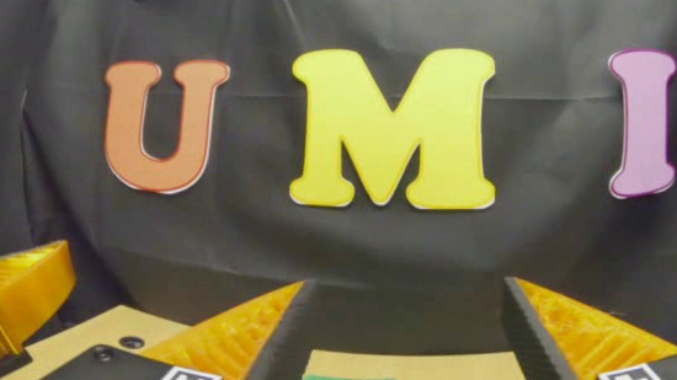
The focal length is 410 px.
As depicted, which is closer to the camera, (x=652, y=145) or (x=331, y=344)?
(x=652, y=145)

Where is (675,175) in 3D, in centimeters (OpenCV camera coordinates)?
(62.1, 0.5, 54.6)

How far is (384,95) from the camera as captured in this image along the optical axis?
2.139 feet

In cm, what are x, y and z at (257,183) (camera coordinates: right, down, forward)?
(-14.5, -0.9, 70.5)

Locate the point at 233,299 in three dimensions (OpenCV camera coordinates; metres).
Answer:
(-0.211, 0.251, 0.741)

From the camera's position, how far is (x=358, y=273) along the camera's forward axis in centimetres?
68.3

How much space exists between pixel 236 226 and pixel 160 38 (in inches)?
18.05

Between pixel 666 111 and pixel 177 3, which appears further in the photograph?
pixel 177 3

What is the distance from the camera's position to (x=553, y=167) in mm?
598

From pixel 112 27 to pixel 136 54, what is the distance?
0.422 feet

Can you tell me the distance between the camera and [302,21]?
2.215 feet

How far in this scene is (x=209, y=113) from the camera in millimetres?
704

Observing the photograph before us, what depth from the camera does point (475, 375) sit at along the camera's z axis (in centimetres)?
60.0

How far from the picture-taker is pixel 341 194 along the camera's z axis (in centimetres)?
67.5

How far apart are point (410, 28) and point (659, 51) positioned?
50.3 centimetres

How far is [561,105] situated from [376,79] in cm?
33.3

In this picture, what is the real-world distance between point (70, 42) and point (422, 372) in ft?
3.54

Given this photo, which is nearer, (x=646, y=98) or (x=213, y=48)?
(x=646, y=98)

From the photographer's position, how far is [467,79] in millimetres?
617

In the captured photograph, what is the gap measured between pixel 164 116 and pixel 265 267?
37.8 cm

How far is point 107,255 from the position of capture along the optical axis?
0.77 m
